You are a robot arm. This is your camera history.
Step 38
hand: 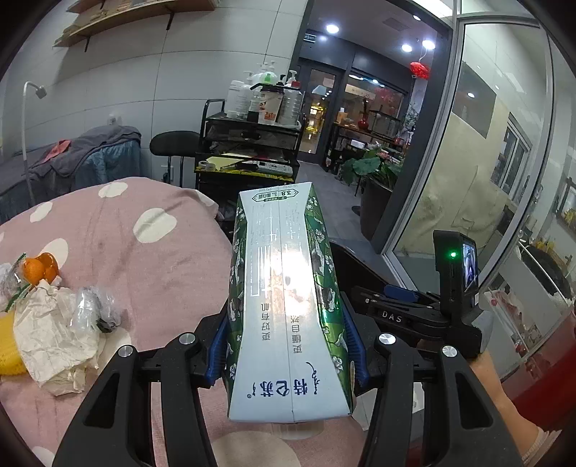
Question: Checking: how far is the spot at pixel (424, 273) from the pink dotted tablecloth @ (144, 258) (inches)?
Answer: Roughly 70.8 in.

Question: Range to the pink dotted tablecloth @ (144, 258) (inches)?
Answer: Looks like 9.4 in.

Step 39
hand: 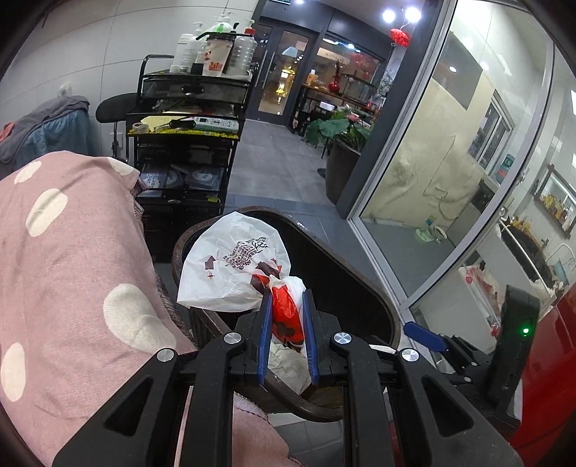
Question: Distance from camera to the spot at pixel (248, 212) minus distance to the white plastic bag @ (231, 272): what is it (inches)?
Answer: Roughly 8.4 in.

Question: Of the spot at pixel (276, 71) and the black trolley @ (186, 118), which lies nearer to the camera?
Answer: The black trolley @ (186, 118), I think.

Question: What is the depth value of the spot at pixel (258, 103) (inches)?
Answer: It's about 140.0 in away.

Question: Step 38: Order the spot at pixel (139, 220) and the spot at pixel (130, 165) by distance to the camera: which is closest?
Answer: The spot at pixel (139, 220).

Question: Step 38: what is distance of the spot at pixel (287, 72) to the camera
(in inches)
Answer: Estimated at 36.0 in.

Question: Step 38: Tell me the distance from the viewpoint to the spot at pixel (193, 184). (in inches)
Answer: Its depth is about 45.3 in.

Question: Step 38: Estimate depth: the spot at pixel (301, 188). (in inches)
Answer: Approximately 5.0 in.

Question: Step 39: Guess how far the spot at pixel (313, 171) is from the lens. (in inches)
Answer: Maybe 98.9 in.

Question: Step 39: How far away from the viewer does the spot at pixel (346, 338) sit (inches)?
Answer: Approximately 3.0 in.

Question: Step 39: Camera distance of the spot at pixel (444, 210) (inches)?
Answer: The camera is 73.1 in from the spot at pixel (444, 210).

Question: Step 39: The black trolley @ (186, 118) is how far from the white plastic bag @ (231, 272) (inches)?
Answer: They're about 21.0 in apart.

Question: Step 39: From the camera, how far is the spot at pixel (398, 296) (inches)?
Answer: It's roughly 46.9 in from the lens.

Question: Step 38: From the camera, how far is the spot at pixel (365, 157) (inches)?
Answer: That's 82.8 in.

